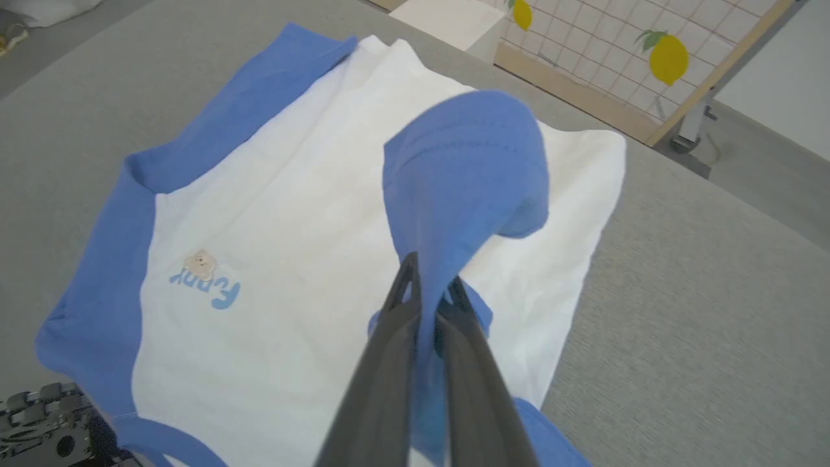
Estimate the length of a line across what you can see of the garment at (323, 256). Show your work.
Actual span ≈ 39.7 cm
Edges: (94, 229), (581, 288)
Span in pixels = sqrt((581 - 94)^2 + (288 - 229)^2) = 491 px
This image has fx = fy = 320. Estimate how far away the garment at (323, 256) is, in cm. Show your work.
Distance = focal length * actual span / span in pixels = 320 * 39.7 / 491 = 25.9 cm
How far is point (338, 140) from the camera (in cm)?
29.5
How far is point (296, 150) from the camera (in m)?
0.293
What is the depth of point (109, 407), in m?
0.204
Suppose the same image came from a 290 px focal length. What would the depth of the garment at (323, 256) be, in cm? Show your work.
Distance = focal length * actual span / span in pixels = 290 * 39.7 / 491 = 23.4 cm
